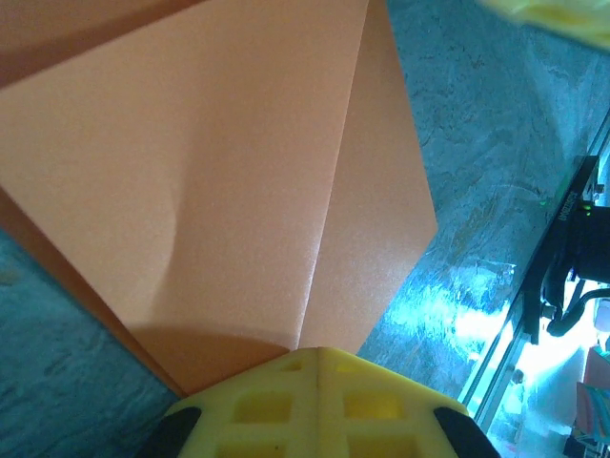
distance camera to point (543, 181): 24.9 cm
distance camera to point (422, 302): 14.1 cm
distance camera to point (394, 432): 5.8 cm
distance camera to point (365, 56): 9.4 cm
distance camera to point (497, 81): 16.2 cm
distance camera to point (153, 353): 6.4 cm
